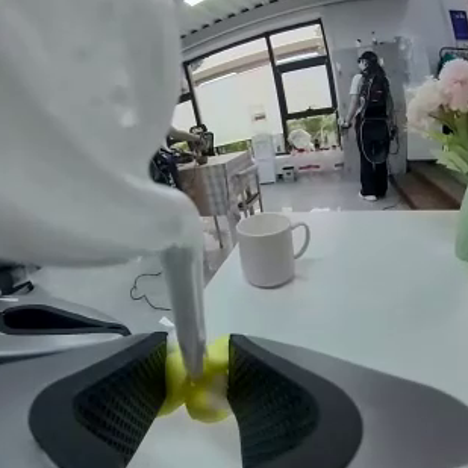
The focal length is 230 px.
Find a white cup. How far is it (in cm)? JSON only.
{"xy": [265, 237], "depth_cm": 29.4}
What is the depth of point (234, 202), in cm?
170.0
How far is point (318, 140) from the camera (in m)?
3.476
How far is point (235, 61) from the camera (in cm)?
350.1
